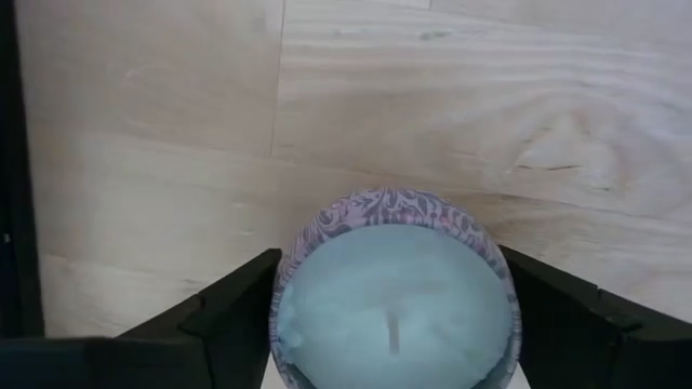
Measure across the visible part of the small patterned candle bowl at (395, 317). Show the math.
True size ~ 5.0 cm
Edge pixels: (275, 288), (513, 288)
Size in the image = 513 - 275 = 238 px
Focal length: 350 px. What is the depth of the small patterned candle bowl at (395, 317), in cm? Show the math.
Depth = focal length * true size / size in the image = 350 * 5.0 / 238 = 7.4 cm
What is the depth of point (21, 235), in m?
0.119
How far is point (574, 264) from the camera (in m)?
0.111
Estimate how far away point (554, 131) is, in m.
0.100
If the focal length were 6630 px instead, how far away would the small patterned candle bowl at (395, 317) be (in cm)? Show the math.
Depth = focal length * true size / size in the image = 6630 * 5.0 / 238 = 139.3 cm
